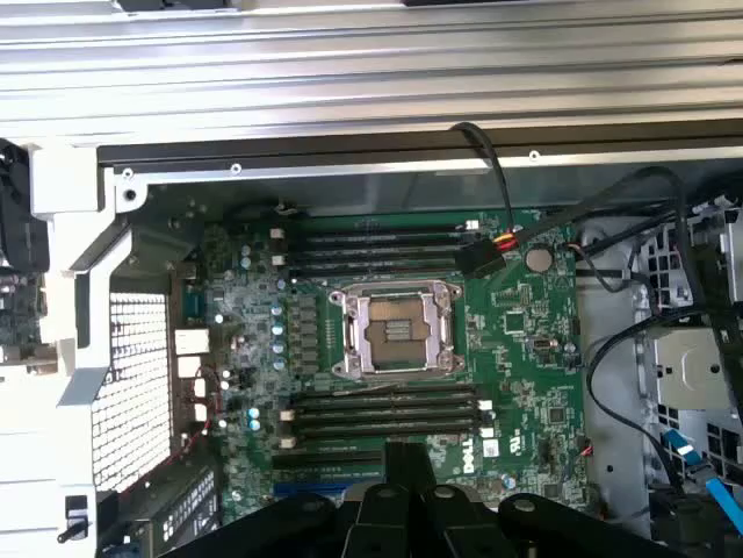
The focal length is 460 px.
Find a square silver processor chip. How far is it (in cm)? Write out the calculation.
Position in the image: (398, 337)
Opposite edges: (344, 332), (452, 329)
Apparent size = sqrt((452 - 344)^2 + (332 - 329)^2) = 108 px
Physical size: about 8.3 cm
Distance = focal length * physical size / apparent size = 460 * 8.3 / 108 = 35.4 cm
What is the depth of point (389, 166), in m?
0.211
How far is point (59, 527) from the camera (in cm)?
20.2
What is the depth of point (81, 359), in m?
0.220
